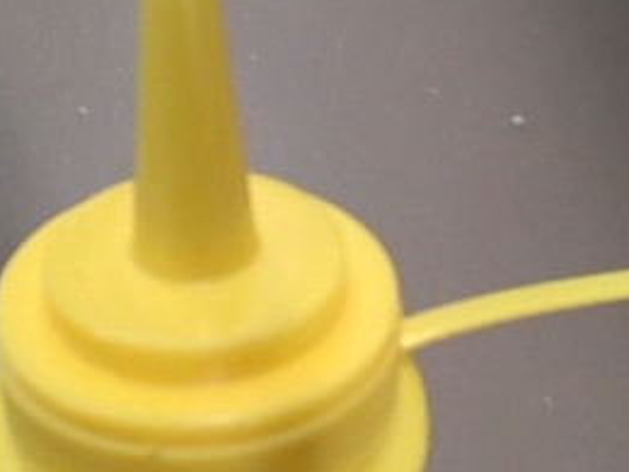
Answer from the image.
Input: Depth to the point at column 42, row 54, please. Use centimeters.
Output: That's 37.5 centimeters.
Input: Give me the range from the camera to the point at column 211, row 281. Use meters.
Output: Maybe 0.087 meters.
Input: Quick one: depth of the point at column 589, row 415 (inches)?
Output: Looks like 13.4 inches.
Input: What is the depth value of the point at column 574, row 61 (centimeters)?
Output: It's roughly 39.3 centimeters from the lens.
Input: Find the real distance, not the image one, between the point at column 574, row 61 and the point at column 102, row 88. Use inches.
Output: Looks like 7.7 inches.
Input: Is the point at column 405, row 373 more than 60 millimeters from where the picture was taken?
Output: yes
